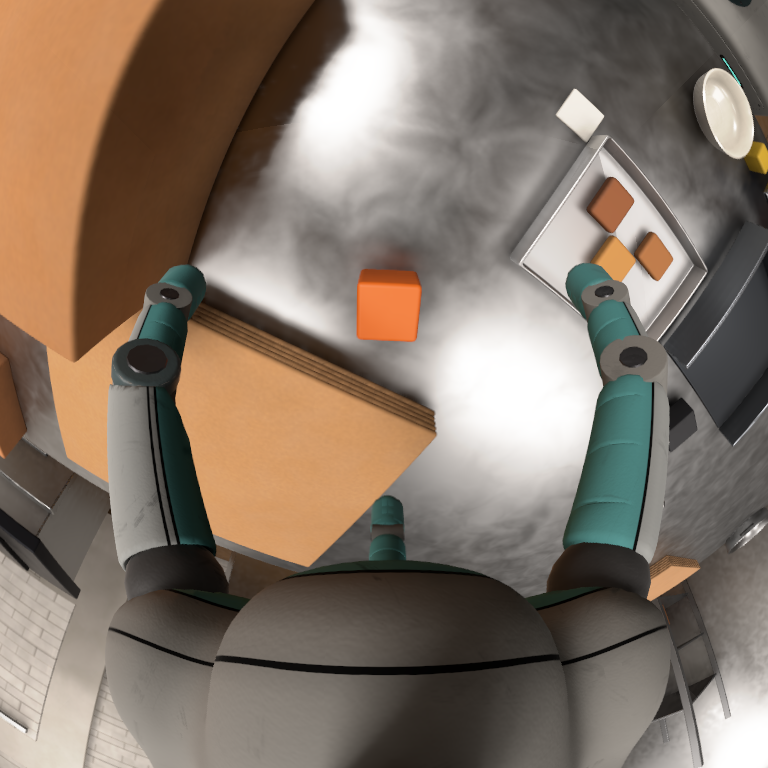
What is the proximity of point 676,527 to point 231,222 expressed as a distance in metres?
1.134

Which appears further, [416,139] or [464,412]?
[464,412]

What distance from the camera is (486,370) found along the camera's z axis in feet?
1.127

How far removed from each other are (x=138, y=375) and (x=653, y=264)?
397 millimetres

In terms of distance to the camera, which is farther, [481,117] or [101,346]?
[101,346]

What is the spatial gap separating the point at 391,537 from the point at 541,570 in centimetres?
68.7

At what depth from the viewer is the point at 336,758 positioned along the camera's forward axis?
14 millimetres

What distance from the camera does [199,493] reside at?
0.069m

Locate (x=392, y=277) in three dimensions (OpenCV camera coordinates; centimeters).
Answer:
(0.7, -8.5, 26.2)

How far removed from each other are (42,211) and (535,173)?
0.349 metres

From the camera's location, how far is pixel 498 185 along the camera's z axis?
23.9 cm

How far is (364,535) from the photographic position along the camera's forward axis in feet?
1.730

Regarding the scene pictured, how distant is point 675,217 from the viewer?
21.2 cm

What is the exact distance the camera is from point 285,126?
211 millimetres

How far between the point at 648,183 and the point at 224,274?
403 mm

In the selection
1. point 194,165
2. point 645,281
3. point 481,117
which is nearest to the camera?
point 194,165

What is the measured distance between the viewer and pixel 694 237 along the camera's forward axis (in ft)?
0.788

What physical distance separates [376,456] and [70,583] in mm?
1852

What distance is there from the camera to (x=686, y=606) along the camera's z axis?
1524 millimetres

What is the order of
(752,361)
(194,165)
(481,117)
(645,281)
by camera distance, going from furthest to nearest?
(752,361)
(645,281)
(481,117)
(194,165)

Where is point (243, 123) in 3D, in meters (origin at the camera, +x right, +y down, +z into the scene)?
(-0.116, -0.216, 0.206)

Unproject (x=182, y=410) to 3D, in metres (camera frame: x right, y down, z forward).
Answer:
(-0.220, 0.029, 0.325)
